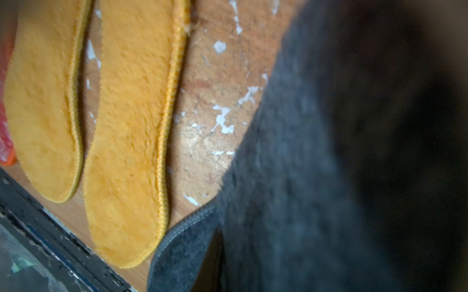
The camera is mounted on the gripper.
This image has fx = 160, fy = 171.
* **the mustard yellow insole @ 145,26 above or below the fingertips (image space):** above
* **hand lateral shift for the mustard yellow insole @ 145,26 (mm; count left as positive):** 46
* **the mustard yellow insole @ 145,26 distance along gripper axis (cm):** 4.1
